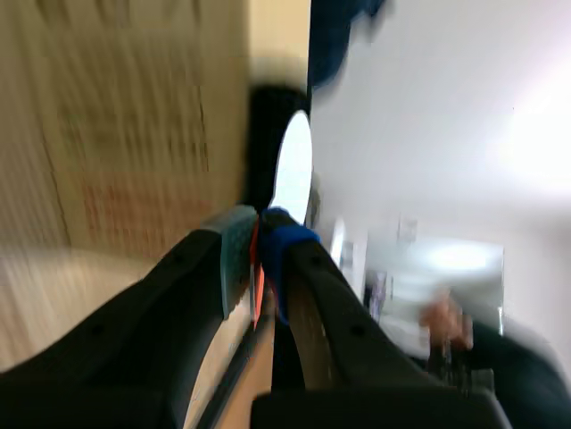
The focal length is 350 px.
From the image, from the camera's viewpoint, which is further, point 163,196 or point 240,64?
point 163,196

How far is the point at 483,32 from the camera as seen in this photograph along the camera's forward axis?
1006mm

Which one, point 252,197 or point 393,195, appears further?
point 393,195

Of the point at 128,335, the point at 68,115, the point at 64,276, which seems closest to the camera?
the point at 128,335

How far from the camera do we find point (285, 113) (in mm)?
133

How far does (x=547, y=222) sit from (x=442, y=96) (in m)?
1.269

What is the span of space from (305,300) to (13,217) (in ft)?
0.461

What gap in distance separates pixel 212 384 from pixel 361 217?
212.0 centimetres

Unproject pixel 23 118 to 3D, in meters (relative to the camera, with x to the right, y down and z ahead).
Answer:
(-0.113, -0.040, 0.146)

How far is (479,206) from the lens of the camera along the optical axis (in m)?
2.028

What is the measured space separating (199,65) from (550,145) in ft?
5.505

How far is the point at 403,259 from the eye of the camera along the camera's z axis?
252.7 cm

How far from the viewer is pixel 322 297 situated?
0.075 metres

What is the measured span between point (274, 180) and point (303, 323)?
65 millimetres

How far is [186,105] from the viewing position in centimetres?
12.7

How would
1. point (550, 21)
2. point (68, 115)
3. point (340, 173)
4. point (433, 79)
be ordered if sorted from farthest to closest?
point (340, 173), point (433, 79), point (550, 21), point (68, 115)

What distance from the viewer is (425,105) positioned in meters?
1.351

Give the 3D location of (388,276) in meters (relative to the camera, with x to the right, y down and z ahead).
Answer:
(0.753, 0.498, 2.697)

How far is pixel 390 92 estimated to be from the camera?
4.378 ft

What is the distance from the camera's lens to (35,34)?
133 millimetres

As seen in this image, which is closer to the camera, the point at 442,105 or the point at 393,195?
the point at 442,105

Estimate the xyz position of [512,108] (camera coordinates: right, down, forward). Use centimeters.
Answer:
(80.6, -37.7, 125.6)

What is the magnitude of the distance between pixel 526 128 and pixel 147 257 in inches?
61.65
